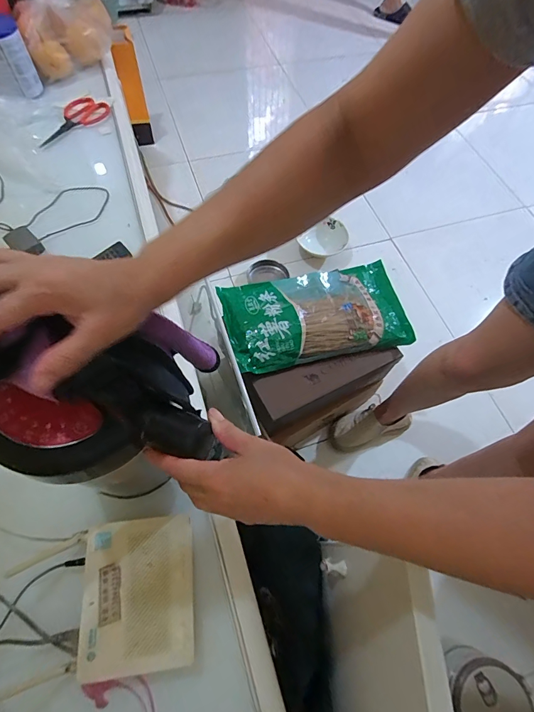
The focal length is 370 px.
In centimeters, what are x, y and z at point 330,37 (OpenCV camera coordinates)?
(31.6, -159.5, 184.7)

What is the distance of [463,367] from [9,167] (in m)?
0.889

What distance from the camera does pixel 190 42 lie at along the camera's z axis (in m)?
1.655

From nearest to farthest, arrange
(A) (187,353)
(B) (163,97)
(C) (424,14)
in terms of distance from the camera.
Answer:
(C) (424,14), (A) (187,353), (B) (163,97)

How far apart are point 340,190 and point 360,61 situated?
2.072 m

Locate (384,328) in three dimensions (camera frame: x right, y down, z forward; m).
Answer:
(0.238, -0.057, 0.747)

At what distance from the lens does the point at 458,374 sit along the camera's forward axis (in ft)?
1.972

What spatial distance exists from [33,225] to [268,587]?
0.754 m

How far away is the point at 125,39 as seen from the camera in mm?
1098

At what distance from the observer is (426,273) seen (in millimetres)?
1171

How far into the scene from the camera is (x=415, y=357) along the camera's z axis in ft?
3.415

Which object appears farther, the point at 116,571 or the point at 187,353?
the point at 116,571

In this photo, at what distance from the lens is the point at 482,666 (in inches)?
23.11

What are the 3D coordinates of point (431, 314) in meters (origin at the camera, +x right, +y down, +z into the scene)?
(0.481, -0.122, 1.078)

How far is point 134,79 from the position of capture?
113.5 centimetres

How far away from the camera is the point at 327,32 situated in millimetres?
1850

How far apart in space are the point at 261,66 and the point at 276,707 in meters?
2.343

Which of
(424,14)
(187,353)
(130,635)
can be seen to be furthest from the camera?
(130,635)

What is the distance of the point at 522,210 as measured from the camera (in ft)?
4.027

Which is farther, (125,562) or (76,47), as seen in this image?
(76,47)

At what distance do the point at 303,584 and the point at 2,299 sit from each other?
24.56 inches

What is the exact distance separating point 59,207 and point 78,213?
0.124 ft
